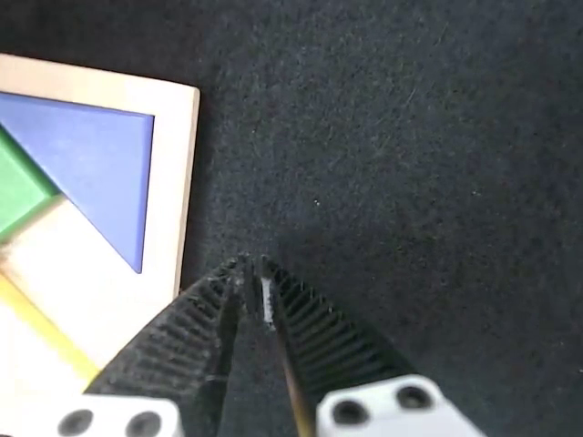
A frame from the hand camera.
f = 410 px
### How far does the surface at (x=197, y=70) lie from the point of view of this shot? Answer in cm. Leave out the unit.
12.1

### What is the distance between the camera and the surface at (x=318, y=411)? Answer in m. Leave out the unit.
0.076

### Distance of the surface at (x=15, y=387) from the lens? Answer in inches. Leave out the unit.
5.4

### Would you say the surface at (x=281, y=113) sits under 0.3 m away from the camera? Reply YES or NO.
YES

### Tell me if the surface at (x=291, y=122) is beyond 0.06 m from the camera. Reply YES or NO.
YES

